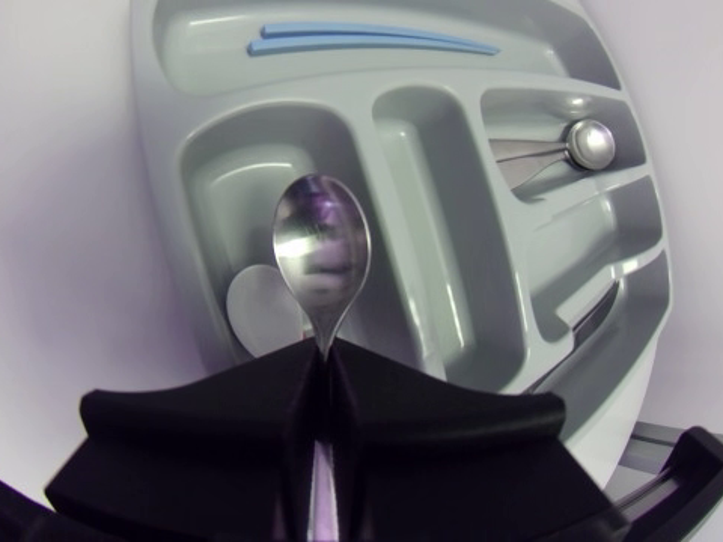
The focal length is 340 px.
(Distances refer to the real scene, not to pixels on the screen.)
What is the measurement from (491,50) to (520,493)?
0.262 metres

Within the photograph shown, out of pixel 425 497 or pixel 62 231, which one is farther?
pixel 62 231

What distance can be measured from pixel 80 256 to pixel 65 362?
4.4 centimetres

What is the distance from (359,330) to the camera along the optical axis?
138mm

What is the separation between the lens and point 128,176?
110 mm

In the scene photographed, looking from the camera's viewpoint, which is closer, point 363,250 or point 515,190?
point 363,250

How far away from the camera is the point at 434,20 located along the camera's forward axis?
0.574 feet

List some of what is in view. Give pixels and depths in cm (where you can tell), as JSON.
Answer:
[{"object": "organizer", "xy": [183, 92]}, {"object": "spoon", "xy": [323, 268], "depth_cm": 9.4}]

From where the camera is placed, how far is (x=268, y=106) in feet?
0.324

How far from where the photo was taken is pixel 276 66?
135 millimetres

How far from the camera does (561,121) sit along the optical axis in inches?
8.60

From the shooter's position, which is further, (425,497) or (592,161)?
(592,161)

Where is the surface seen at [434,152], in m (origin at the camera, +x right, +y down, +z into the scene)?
(0.032, -0.051, 0.140)

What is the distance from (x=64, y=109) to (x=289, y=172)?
11.1cm

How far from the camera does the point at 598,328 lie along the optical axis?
0.776 ft

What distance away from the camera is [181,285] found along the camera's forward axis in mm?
91

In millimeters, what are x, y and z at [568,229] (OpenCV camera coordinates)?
(157, -29, 224)

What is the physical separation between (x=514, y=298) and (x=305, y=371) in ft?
0.315
